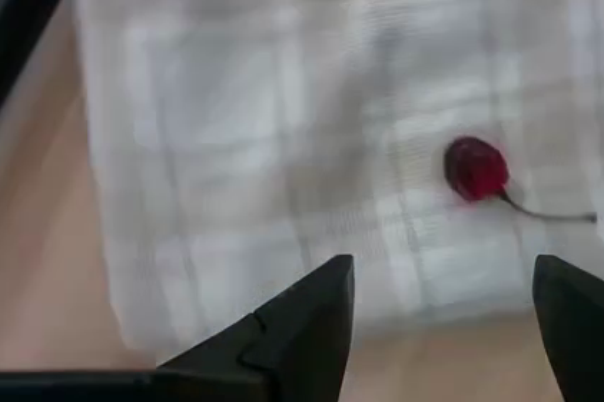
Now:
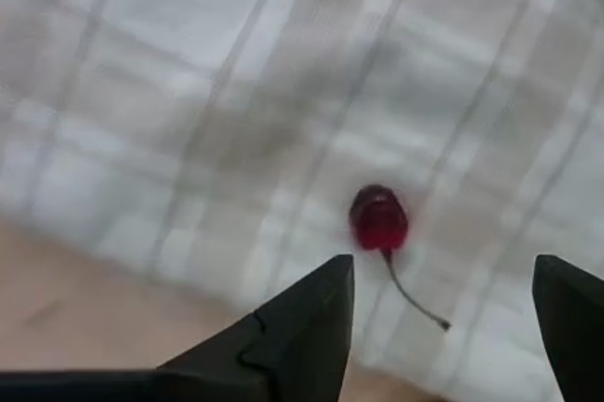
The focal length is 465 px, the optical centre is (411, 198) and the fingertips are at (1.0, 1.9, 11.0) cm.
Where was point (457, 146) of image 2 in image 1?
[498, 71]
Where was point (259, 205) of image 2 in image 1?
[371, 220]
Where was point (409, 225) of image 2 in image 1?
[504, 157]
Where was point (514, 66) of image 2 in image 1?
out of view
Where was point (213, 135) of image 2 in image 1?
[302, 184]
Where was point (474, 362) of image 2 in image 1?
out of view
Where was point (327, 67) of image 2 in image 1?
[355, 78]
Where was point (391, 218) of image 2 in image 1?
[484, 160]
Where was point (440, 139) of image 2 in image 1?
[480, 75]
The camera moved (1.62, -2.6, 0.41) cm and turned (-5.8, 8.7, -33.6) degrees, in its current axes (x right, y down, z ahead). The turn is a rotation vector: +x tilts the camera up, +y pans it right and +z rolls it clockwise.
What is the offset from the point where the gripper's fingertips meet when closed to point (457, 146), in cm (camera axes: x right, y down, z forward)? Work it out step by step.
In image 1: (498, 71)
Lens distortion: small
Without the rotation = (498, 71) rotated by (5.8, -8.7, 33.6) degrees = (500, 76)
Disparity in y = 76 - 146 = -70 px
Pixels from centre = 76 - 198 = -122 px
Depth = (focal length * move down - pixels from centre * move ahead) / disparity = (465 * (-2.6) - (-122) * 0.41) / (-70) = (-1209 - (-50.02)) / (-70) = -1158.98 / (-70) = 16.6 cm
Right of the camera = (x - centre x) * depth / focal length = (457 - 411) * 16.6 / 465 = 1.6 cm
Down from the camera = (y - centre y) * depth / focal length = (146 - 198) * 16.6 / 465 = -1.9 cm
From the fingertips = (right, down, depth) - fingertips = (1.6, -1.9, 16.6) - (1.0, 1.9, 11.0) = (0.6, -3.8, 5.6) cm
Would closing now pinch that exact spot? no
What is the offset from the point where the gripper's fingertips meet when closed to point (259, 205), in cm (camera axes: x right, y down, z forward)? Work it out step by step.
In image 1: (371, 220)
Lens distortion: small
Without the rotation = (371, 220) rotated by (5.8, -8.7, 33.6) degrees = (310, 128)
Disparity in y = 128 - 205 = -77 px
Pixels from centre = 128 - 198 = -70 px
Depth = (focal length * move down - pixels from centre * move ahead) / disparity = (465 * (-2.6) - (-70) * 0.41) / (-77) = (-1209 - (-28.7)) / (-77) = -1180.3 / (-77) = 15.3 cm
Right of the camera = (x - centre x) * depth / focal length = (259 - 411) * 15.3 / 465 = -5.0 cm
Down from the camera = (y - centre y) * depth / focal length = (205 - 198) * 15.3 / 465 = 0.2 cm
From the fingertips = (right, down, depth) - fingertips = (-5.0, 0.2, 15.3) - (1.0, 1.9, 11.0) = (-6.0, -1.7, 4.3) cm
Would closing now pinch that exact spot? no
